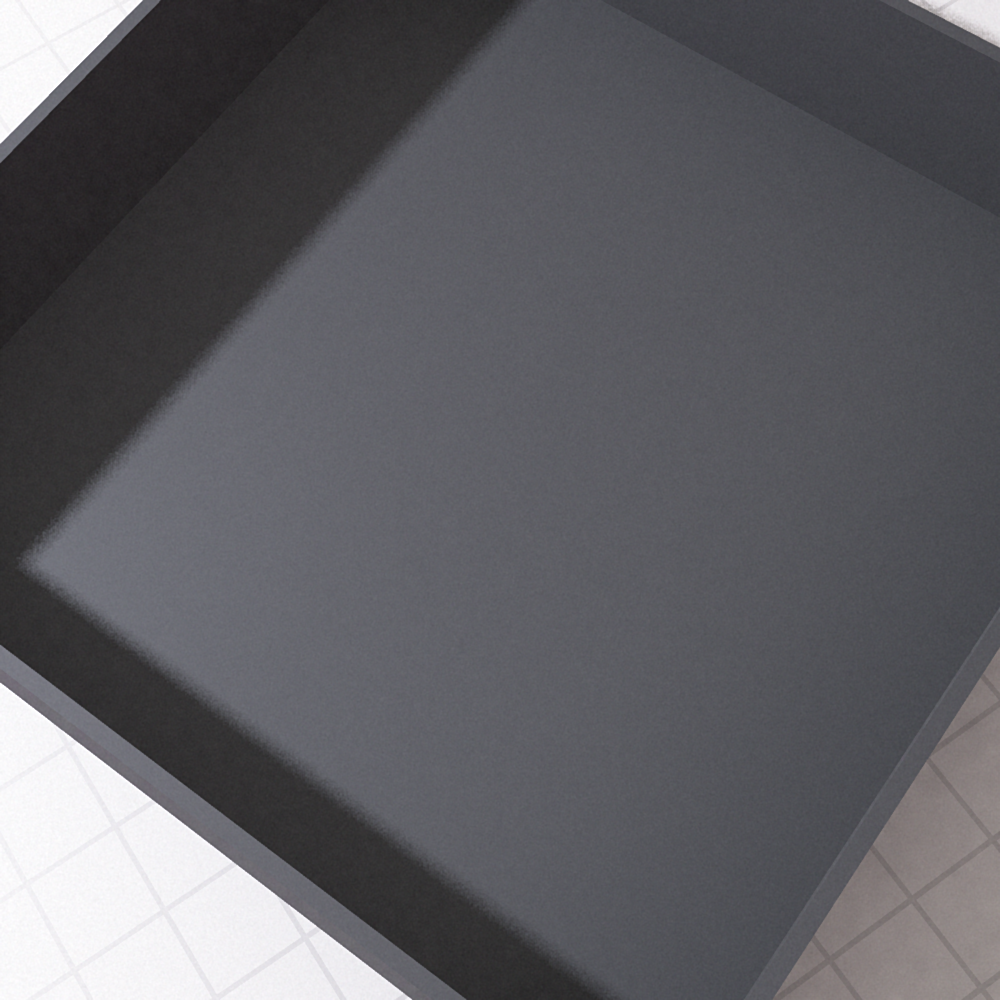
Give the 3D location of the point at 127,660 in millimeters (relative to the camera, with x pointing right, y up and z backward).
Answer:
(-75, -32, -336)

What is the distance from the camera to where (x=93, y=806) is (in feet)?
1.075

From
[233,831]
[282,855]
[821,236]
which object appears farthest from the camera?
[821,236]

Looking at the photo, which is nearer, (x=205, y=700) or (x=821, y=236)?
(x=205, y=700)

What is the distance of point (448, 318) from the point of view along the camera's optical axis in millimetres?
364

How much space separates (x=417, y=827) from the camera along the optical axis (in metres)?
0.320

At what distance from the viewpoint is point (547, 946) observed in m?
0.310

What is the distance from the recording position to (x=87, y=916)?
0.319 meters

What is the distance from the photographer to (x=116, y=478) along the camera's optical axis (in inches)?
13.88

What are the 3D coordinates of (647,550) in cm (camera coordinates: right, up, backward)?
(3.0, -1.0, -34.1)

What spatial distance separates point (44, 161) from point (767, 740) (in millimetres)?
188

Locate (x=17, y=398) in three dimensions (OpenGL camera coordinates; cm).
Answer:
(-10.5, 2.2, -36.1)

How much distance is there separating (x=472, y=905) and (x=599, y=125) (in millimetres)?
179

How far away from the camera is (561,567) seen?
340 millimetres

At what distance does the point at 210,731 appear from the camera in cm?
32.9

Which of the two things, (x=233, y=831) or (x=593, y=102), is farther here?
(x=593, y=102)

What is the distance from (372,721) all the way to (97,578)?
66 millimetres

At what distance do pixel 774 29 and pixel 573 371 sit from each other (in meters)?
0.088

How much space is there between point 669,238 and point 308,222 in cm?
8.1

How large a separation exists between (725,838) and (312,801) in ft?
0.262

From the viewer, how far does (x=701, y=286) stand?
365 millimetres

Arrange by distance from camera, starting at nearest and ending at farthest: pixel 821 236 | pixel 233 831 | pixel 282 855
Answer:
pixel 233 831 < pixel 282 855 < pixel 821 236
